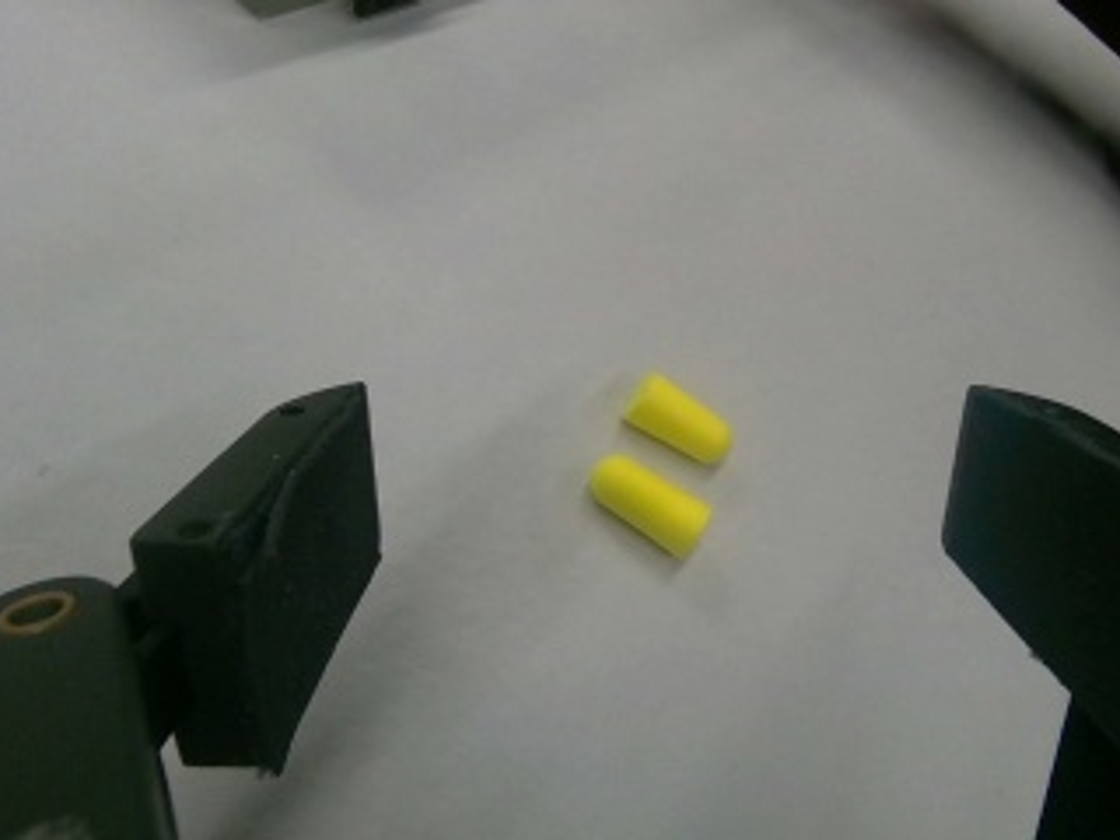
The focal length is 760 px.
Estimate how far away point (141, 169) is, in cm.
15.8
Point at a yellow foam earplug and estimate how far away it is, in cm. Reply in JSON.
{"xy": [663, 512], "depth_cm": 15.3}
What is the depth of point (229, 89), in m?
0.18
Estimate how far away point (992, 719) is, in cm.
17.3
